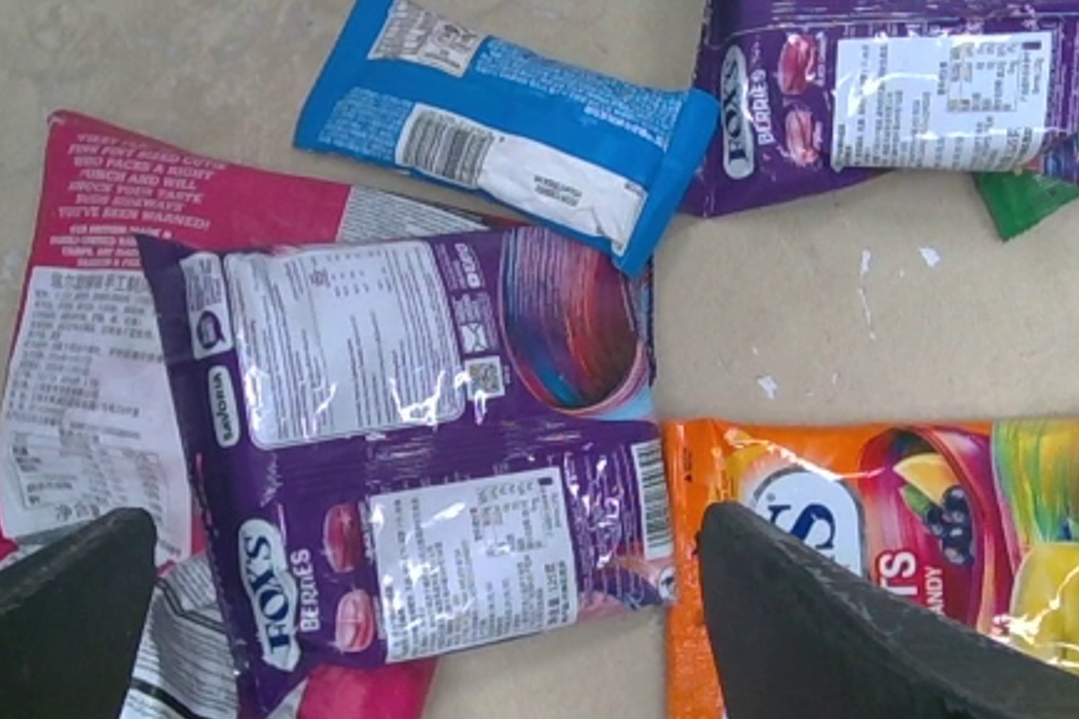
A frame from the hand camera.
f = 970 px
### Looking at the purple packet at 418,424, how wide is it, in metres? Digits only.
0.140

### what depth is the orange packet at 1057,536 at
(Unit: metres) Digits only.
0.296

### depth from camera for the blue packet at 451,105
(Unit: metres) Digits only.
0.316

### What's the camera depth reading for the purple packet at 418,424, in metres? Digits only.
0.279

